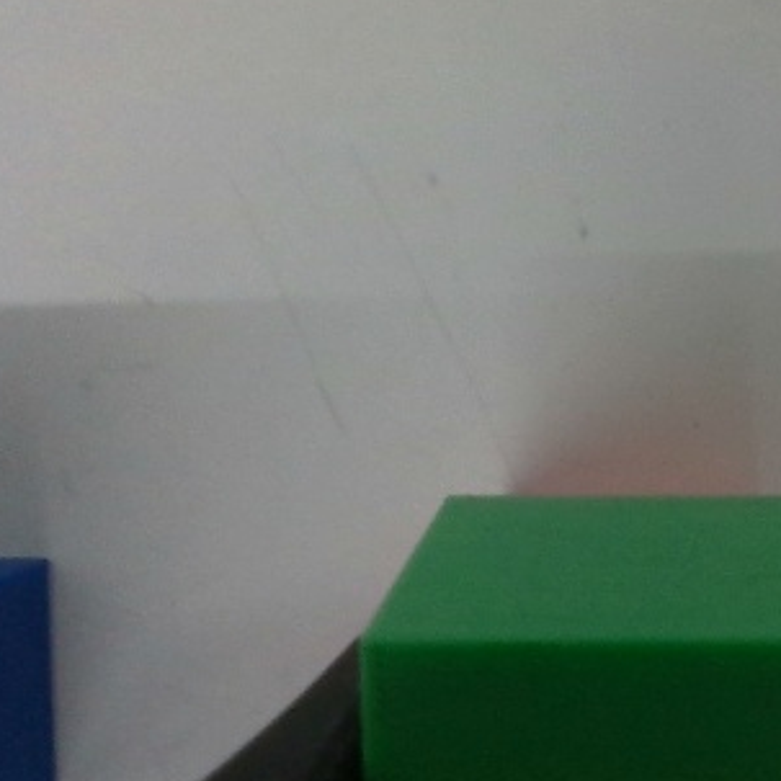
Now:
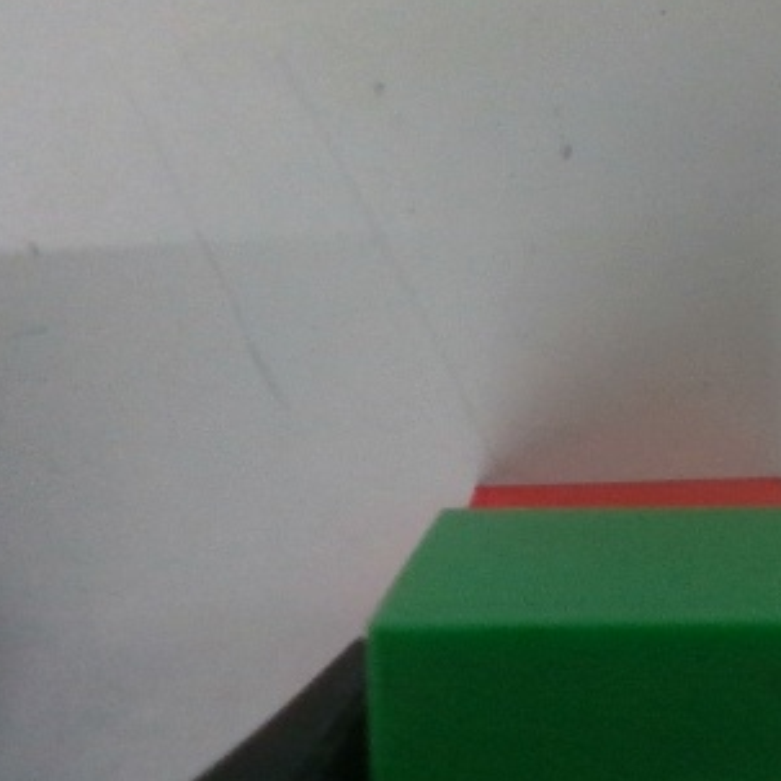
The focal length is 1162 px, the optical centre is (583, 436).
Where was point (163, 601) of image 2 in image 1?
[237, 593]
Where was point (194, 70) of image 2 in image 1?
[282, 159]
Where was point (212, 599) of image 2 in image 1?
[277, 593]
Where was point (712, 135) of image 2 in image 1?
[704, 219]
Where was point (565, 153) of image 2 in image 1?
[582, 231]
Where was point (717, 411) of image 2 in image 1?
[704, 447]
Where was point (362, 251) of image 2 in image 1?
[412, 307]
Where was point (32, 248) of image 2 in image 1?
[145, 299]
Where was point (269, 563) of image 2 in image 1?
[325, 564]
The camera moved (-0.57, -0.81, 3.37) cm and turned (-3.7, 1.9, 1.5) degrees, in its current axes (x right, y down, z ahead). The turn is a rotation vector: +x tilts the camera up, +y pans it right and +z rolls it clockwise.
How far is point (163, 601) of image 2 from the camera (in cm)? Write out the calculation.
Match in image 1: (237, 593)
Lens distortion: small
With the camera's turn undone = (237, 593) rotated by (3.7, -1.9, -1.5) degrees = (200, 528)
Parallax in y = 528 - 601 = -73 px
Pixels from centre = 528 - 436 = 92 px
Depth = (focal length · move down - pixels from centre · move ahead) / parallax = (1162 · (-0.81) - 92 · 3.37) / (-73) = (-941.22 - 310.04) / (-73) = -1251.26 / (-73) = 17.1 cm
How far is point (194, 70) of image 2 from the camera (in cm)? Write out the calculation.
Match in image 1: (282, 159)
Lens distortion: small
With the camera's turn undone = (282, 159) rotated by (3.7, -1.9, -1.5) degrees = (226, 84)
Parallax in x = 226 - 194 = 32 px
Pixels from centre = 226 - 583 = -357 px
Depth = (focal length · move right - pixels from centre · move ahead) / parallax = (1162 · (-0.57) - (-357) · 3.37) / 32 = (-662.34 - (-1203.09)) / 32 = 540.75 / 32 = 16.9 cm
